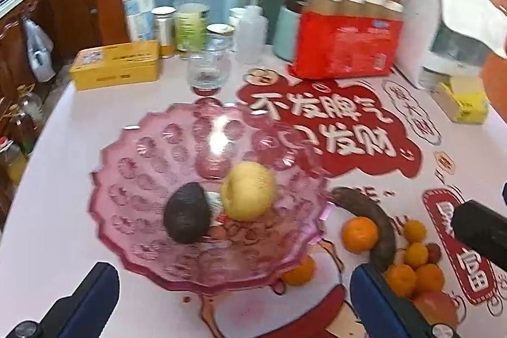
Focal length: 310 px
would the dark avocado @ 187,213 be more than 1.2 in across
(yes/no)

Yes

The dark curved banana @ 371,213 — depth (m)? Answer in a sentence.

The dark curved banana @ 371,213 sits 0.370 m from the camera.

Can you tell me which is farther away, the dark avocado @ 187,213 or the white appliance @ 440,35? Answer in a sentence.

From the camera's viewpoint, the farther of the dark avocado @ 187,213 and the white appliance @ 440,35 is the white appliance.

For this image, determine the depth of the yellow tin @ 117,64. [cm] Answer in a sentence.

In camera coordinates, the yellow tin @ 117,64 has a depth of 54.1 cm.

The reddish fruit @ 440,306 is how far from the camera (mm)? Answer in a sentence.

The distance from the camera to the reddish fruit @ 440,306 is 253 mm.

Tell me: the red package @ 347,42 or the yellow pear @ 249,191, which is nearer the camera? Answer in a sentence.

Comparing the red package @ 347,42 with the yellow pear @ 249,191, the nearer to the camera is the yellow pear.

